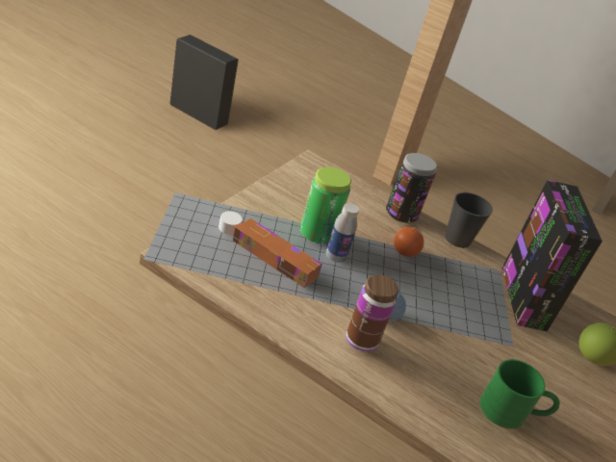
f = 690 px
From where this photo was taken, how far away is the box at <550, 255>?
1.25 m

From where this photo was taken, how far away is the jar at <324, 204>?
1.33 m

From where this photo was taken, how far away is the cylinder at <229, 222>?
1.35 m

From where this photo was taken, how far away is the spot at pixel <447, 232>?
1.50 m

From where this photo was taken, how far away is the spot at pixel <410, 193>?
1.47 m

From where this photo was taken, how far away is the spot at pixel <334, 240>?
1.34 m

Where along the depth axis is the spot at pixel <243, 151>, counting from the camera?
2.80 m

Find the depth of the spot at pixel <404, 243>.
1.39 m

